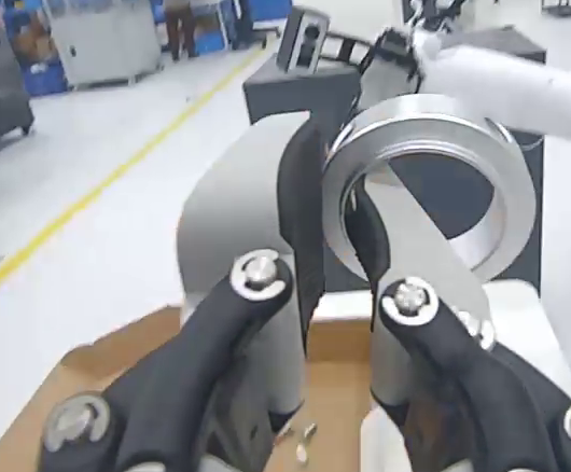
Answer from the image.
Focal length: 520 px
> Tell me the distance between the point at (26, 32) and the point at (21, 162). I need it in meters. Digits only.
2.70
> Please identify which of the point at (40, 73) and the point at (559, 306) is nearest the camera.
point at (559, 306)
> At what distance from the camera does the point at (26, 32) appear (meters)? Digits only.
5.88
